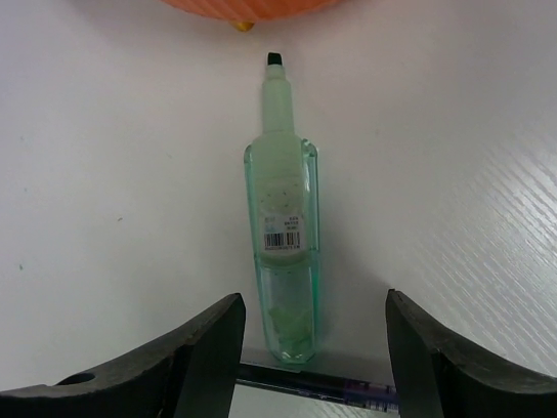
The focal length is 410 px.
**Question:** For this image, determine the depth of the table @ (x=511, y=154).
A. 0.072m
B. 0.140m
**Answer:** B

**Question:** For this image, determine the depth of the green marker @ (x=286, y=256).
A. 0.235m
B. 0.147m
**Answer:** B

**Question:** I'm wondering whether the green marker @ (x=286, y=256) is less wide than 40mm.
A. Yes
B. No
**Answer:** A

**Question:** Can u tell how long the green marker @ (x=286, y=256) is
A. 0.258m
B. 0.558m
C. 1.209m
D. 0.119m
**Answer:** D

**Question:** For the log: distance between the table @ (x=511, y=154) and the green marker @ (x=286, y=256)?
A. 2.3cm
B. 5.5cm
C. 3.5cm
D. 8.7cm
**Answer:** D

